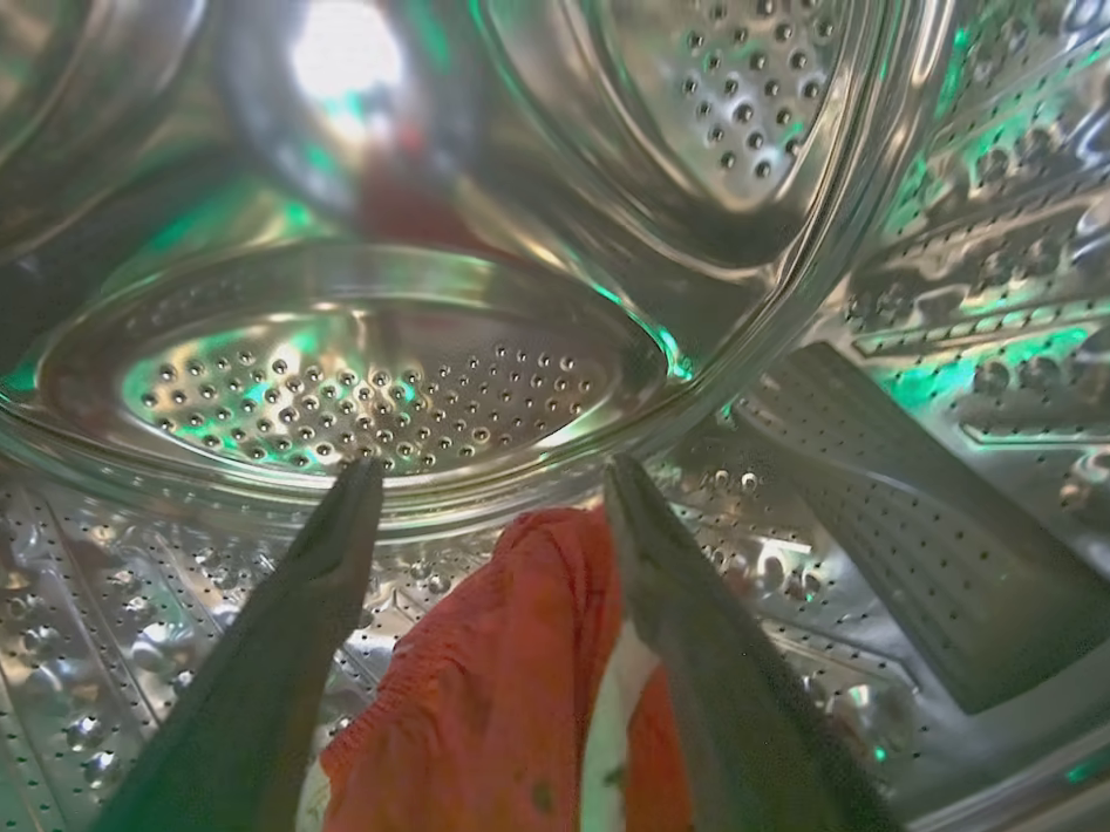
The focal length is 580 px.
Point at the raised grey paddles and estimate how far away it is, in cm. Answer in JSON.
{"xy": [935, 551], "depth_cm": 18.8}
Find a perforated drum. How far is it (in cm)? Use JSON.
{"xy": [374, 397], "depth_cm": 33.8}
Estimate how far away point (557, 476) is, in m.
0.356
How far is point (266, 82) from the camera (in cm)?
22.9
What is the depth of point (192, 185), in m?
0.250
